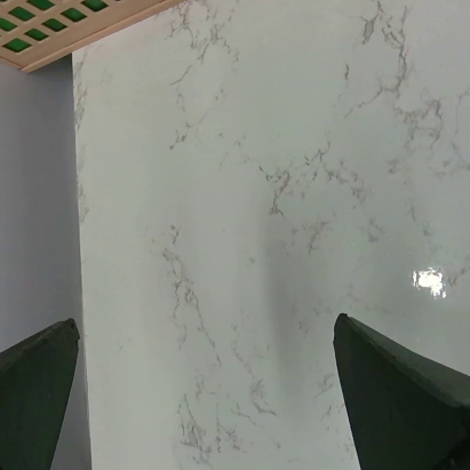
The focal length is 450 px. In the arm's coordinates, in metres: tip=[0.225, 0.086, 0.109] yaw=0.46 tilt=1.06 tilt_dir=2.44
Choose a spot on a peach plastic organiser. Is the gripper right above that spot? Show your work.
Peach plastic organiser: at (25, 31)
Spot straight below the gripper: (318, 315)
Error right in the picture: about -0.199 m
Error up in the picture: about 0.200 m
Picture right, in the arm's axes = (cos(yaw), sin(yaw)) = (cos(0.46), sin(0.46)) = (0.896, 0.444)
Picture up, in the arm's axes = (-sin(yaw), cos(yaw)) = (-0.444, 0.896)
Move = error right * picture right + error up * picture up = -0.199 * (0.896, 0.444) + 0.200 * (-0.444, 0.896) = (-0.267, 0.091) m
New position = tip + move = (0.225, 0.086) + (-0.267, 0.091) = (-0.042, 0.177) m
Distance to move = sqrt((-0.267)^2 + 0.091^2) = 0.282 m
Lined up (within 0.02 m)? 0.282 >= 0.02, so no
